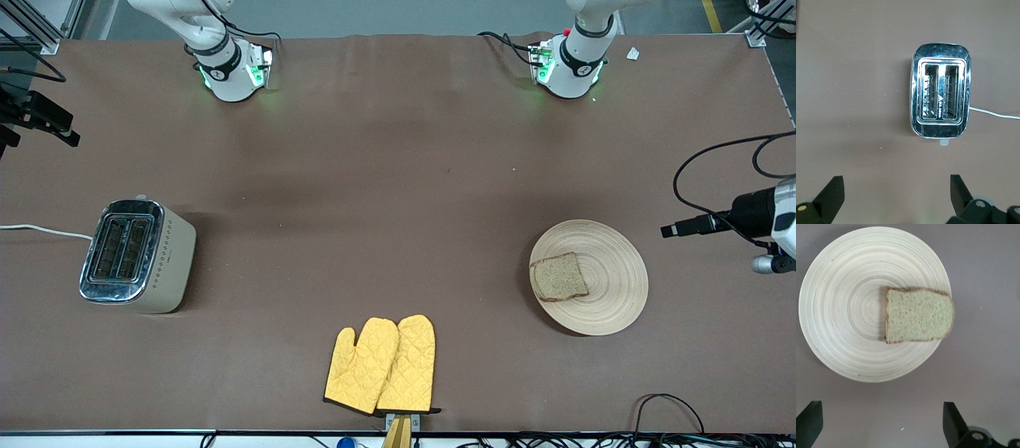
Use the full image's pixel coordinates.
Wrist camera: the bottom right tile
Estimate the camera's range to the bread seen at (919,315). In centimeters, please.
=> 42.8
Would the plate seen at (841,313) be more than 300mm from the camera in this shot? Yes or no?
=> Yes.
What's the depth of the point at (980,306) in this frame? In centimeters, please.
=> 53.7
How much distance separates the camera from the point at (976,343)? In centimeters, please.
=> 57.5
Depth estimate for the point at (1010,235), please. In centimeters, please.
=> 49.9
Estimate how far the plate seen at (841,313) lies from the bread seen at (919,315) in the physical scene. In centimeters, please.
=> 15.6
